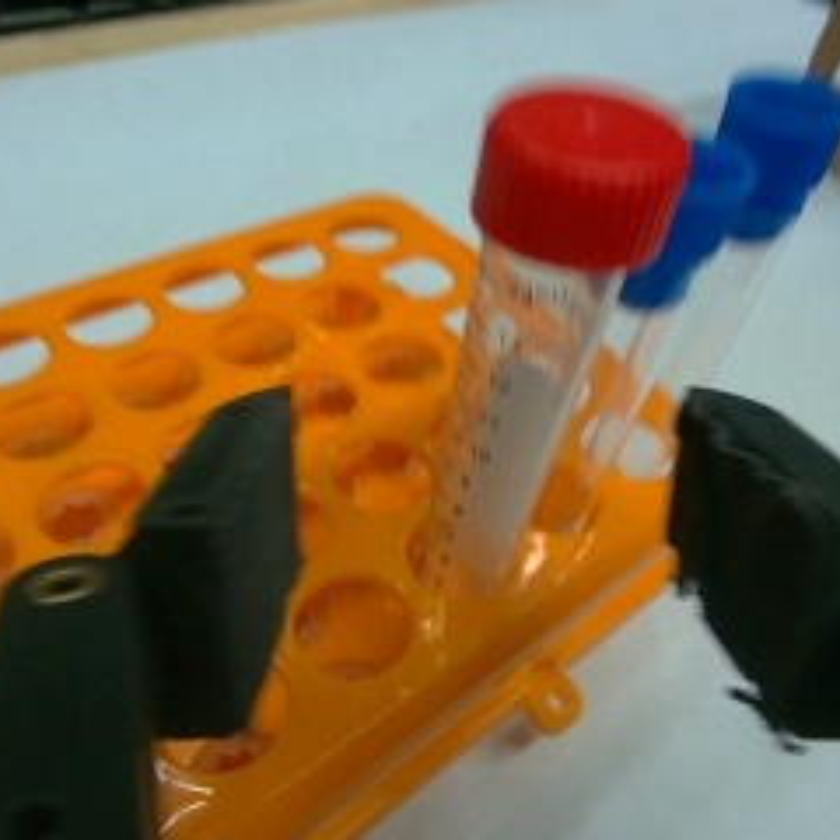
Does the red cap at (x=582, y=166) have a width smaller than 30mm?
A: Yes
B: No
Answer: A
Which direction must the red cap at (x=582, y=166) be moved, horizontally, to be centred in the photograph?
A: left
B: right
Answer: A
